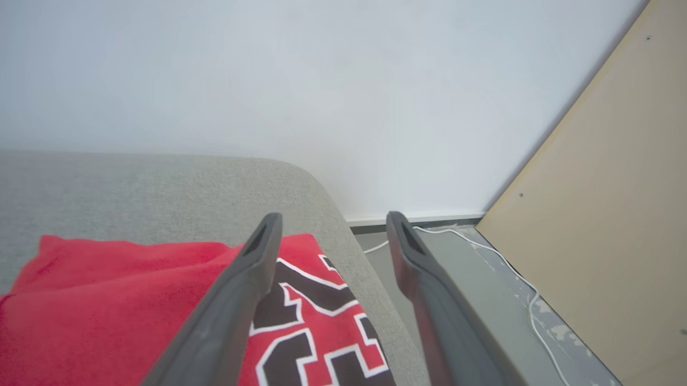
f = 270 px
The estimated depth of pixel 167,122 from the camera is 0.380 meters.
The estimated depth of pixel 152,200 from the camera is 0.218 meters.
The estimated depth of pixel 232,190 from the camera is 0.272 meters.
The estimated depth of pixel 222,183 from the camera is 0.273 meters.
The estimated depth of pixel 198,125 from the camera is 0.397 meters.
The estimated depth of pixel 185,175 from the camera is 0.258 meters.
